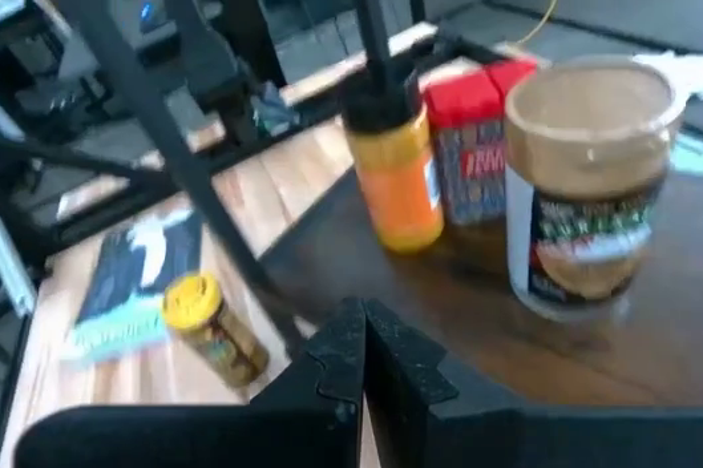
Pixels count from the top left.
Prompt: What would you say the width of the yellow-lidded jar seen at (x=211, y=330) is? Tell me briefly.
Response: The yellow-lidded jar seen at (x=211, y=330): about 0.04 metres.

